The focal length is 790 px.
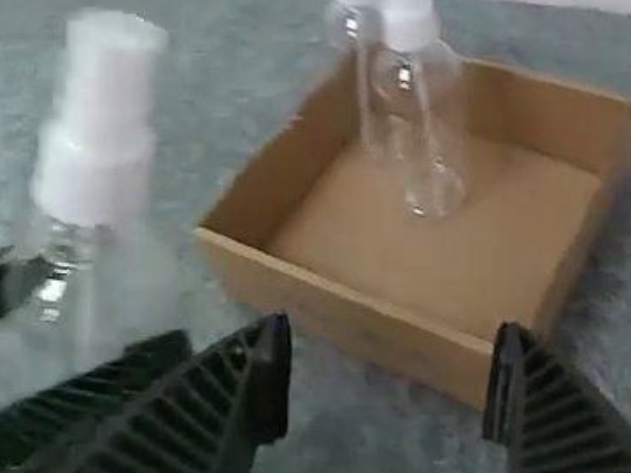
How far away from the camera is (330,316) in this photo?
0.360m

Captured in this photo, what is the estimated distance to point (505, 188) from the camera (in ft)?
1.388

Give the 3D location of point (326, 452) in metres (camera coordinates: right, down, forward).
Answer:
(0.005, 0.095, 0.353)

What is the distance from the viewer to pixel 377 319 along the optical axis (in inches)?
13.01

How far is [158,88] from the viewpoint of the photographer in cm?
54.1

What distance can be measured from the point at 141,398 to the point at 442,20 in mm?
467

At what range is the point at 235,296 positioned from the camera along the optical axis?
1.355ft

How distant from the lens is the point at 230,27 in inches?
22.43

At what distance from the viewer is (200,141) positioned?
1.634 ft

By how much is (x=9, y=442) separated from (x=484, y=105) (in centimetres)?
32.7

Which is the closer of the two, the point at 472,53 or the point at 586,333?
the point at 586,333

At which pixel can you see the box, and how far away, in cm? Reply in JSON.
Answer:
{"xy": [314, 284], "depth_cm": 34.3}

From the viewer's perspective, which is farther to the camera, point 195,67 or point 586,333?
point 195,67

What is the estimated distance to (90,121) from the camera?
7.03 inches

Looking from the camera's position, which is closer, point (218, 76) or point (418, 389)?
point (418, 389)

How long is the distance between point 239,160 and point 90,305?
0.285 metres

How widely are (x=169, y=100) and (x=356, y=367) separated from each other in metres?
0.246

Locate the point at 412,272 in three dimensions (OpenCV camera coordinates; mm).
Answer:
(50, 18, 402)
